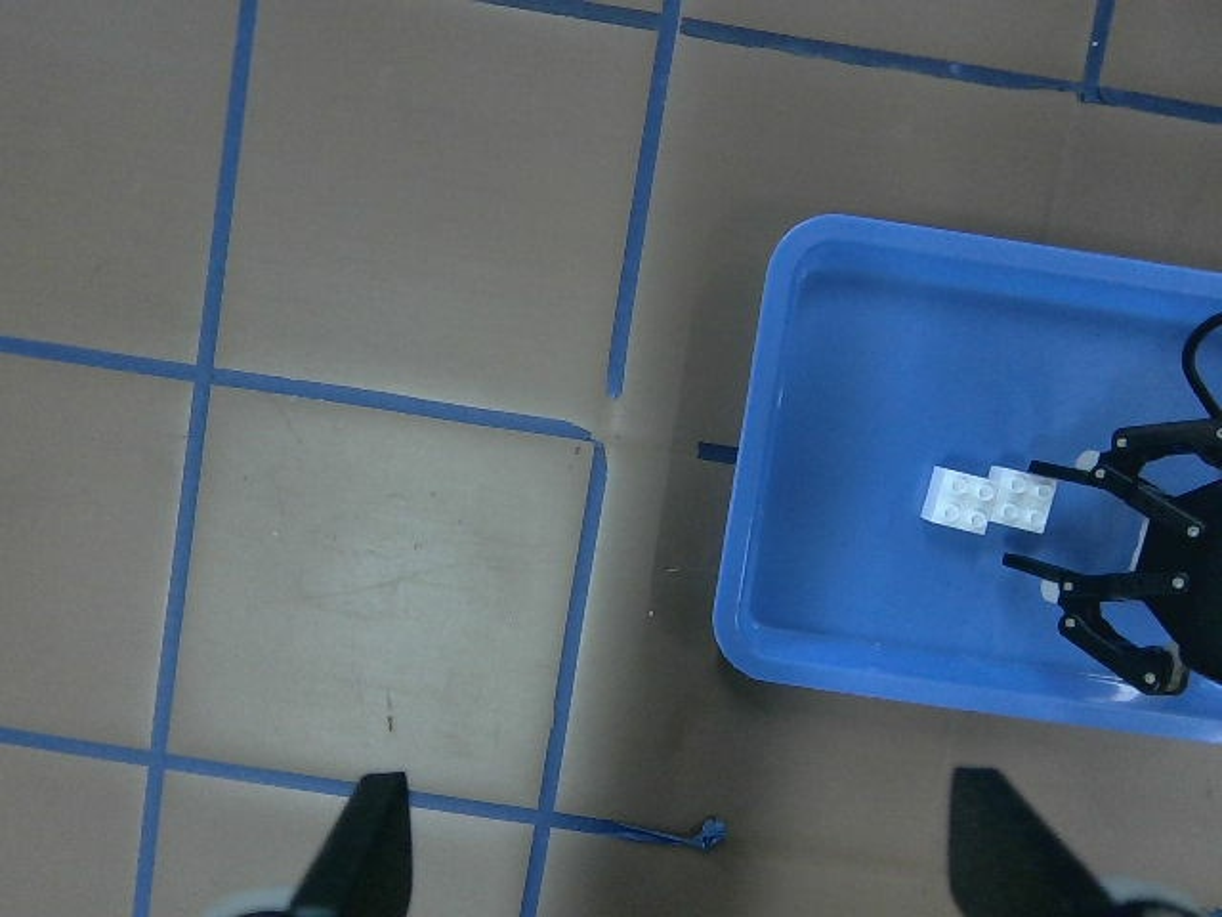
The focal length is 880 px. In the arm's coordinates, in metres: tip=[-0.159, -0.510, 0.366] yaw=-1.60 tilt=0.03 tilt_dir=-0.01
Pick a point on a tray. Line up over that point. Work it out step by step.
Tray: pixel (919, 348)
Spot straight below the gripper: (637, 510)
Gap right in the picture ~ 0.166 m
Gap up in the picture ~ 0.095 m
Picture right, in the arm's axes = (cos(yaw), sin(yaw)) = (cos(-1.60), sin(-1.60)) = (-0.029, -1.000)
Picture up, in the arm's axes = (-sin(yaw), cos(yaw)) = (1.000, -0.029)
Move = gap right * picture right + gap up * picture up = 0.166 * (-0.029, -1.000) + 0.095 * (1.000, -0.029) = (0.090, -0.169) m
Goal = tip + move = (-0.159, -0.510) + (0.090, -0.169) = (-0.069, -0.679) m
Distance to move = sqrt(0.090**2 + (-0.169)**2) = 0.191 m
Lined up already (within 0.02 m)? 0.191 >= 0.02, so no
